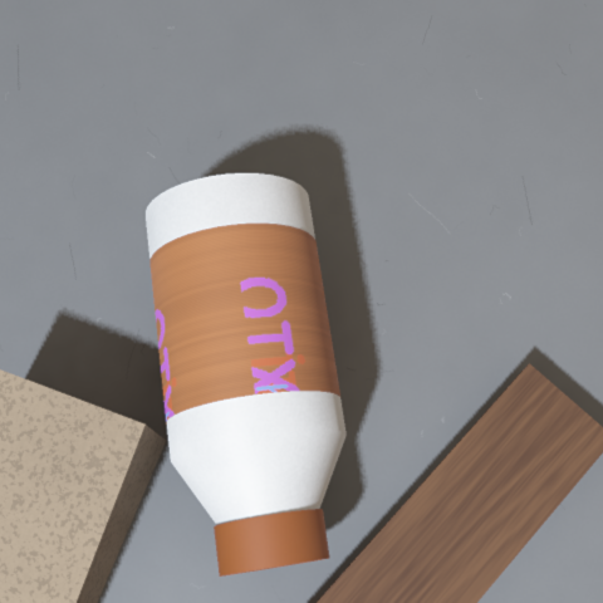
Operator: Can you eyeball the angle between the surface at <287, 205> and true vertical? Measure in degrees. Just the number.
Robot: 44
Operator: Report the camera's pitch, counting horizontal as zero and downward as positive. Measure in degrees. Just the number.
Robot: 73
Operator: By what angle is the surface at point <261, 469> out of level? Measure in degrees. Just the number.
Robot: 29
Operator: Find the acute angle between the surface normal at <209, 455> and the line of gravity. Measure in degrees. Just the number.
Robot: 42
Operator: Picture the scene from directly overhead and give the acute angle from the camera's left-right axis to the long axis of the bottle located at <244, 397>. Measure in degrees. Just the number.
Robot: 82
